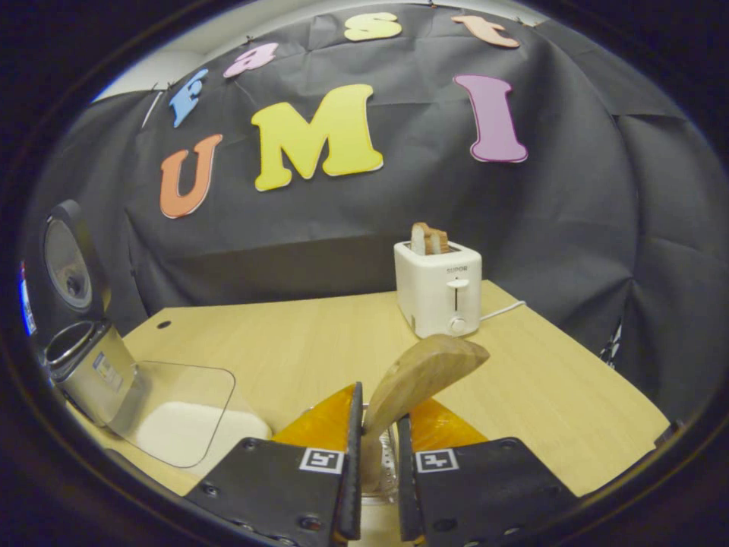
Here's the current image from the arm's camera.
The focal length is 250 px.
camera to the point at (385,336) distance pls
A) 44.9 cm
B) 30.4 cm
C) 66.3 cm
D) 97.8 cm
A) 44.9 cm
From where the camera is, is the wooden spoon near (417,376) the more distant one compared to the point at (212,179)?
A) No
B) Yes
A) No
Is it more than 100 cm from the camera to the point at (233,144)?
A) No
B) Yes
A) No
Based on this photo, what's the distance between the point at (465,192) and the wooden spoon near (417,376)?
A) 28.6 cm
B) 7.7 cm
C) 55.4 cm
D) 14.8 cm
C) 55.4 cm
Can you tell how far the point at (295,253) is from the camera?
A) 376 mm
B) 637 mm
B) 637 mm
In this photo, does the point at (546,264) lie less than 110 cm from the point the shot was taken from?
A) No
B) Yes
B) Yes
